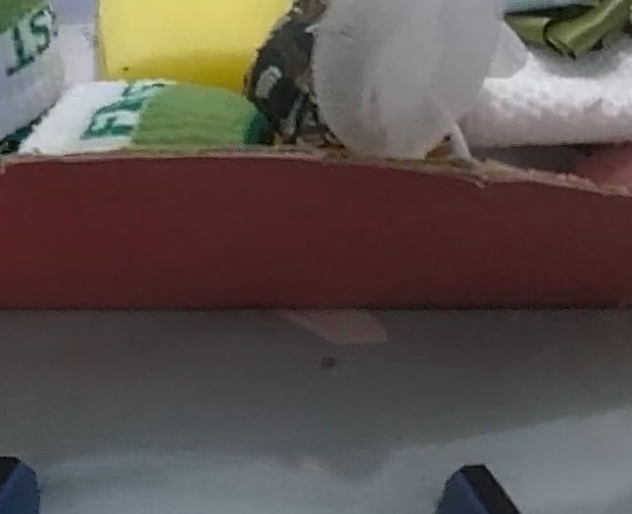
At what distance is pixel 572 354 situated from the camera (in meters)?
0.140

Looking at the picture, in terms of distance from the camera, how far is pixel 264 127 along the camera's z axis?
12.0cm

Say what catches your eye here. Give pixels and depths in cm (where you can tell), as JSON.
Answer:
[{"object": "pink cardboard box", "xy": [262, 250], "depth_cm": 11.3}, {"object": "white towel", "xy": [574, 98], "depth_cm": 14.4}, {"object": "yellow sponge", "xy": [192, 16], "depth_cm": 15.6}, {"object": "white mesh pouch", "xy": [388, 0]}]

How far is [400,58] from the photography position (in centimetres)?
9.1

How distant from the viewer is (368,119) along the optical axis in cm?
9.8

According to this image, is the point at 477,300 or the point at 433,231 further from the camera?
the point at 477,300

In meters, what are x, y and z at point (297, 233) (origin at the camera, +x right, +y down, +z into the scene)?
(-0.003, -0.004, 0.110)

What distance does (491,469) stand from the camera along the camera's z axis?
0.380ft

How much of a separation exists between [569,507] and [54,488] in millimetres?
105

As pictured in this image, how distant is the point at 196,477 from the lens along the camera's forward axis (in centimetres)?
10.3

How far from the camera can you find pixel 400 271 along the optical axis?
124 mm

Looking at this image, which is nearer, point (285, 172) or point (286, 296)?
point (285, 172)

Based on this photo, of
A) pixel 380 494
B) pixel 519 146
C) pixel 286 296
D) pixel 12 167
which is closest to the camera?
pixel 12 167

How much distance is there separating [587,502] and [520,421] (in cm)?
2.4

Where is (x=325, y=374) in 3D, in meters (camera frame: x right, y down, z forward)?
(0.002, 0.024, 0.123)

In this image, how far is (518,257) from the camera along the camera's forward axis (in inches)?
4.93

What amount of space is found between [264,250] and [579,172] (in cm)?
9.5

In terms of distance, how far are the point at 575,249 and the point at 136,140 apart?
0.310 ft
